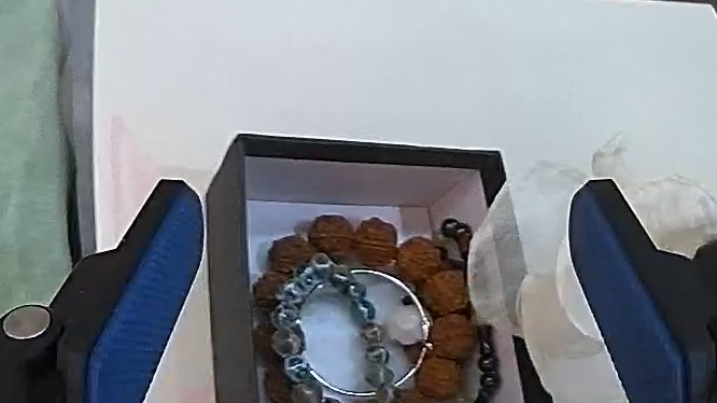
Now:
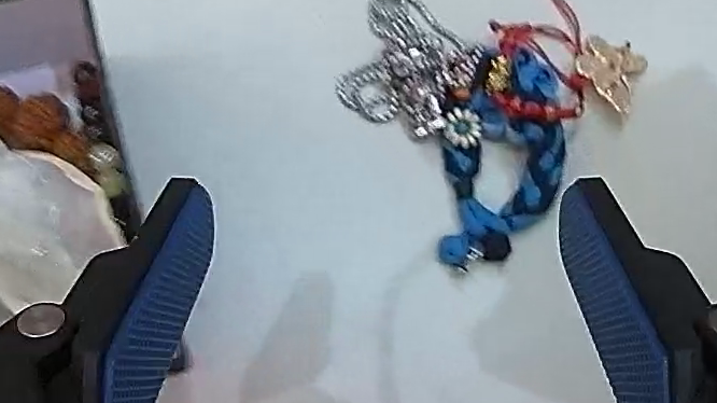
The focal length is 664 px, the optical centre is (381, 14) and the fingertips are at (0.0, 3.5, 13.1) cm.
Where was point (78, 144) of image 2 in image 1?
[448, 288]
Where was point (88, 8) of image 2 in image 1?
[490, 190]
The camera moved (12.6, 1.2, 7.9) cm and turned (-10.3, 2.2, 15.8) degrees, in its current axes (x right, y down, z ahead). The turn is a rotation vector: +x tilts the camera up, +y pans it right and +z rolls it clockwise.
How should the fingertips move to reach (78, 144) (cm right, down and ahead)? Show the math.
In image 1: (448, 288)
Lens distortion: too large to triangulate
Estimated depth: about 17.3 cm
Right of the camera: about -8.7 cm
Down from the camera: about 3.7 cm
Offset = (right, down, depth) - fingertips = (-8.7, 3.7, 17.3) - (0.0, 3.5, 13.1) = (-8.7, 0.2, 4.2) cm
Would closing now pinch that exact spot? no
